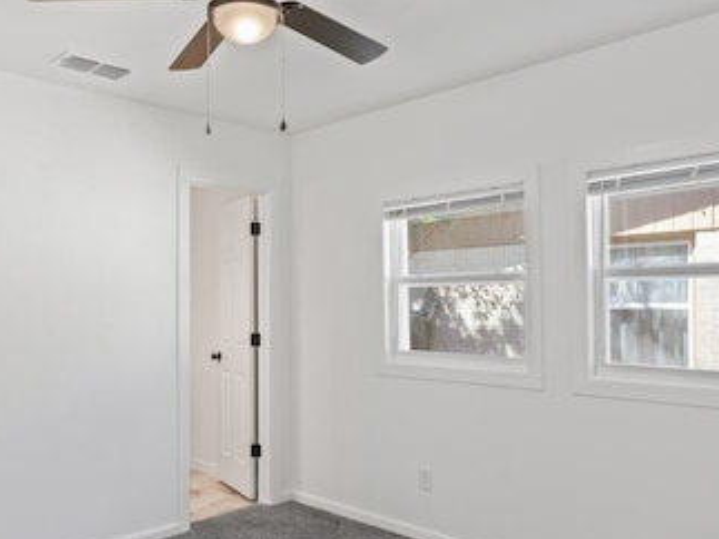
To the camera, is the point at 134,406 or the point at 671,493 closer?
the point at 671,493

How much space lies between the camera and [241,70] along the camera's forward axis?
332cm

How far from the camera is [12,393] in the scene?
3.21m

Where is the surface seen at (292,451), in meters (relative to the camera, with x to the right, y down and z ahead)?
(-0.46, 1.23, 4.54)

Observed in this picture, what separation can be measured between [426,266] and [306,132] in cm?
128

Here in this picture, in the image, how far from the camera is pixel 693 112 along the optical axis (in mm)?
2937

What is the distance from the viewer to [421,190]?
12.8ft

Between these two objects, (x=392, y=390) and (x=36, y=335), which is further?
(x=392, y=390)

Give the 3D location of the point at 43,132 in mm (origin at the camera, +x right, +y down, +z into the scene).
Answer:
(-1614, -694, 3388)

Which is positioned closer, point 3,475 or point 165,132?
point 3,475

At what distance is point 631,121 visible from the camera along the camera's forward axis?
10.2ft

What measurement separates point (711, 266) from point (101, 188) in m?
2.95

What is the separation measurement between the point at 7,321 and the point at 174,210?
1.13m

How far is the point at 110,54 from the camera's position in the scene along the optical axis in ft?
10.1

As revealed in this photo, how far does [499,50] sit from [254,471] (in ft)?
9.87

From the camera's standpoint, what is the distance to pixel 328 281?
4.36m

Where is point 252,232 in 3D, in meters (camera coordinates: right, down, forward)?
(-0.73, -0.24, 4.57)

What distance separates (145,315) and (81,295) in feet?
1.30

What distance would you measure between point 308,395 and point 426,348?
948 millimetres

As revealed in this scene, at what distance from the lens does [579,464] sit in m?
3.21

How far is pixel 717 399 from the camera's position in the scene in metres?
2.84
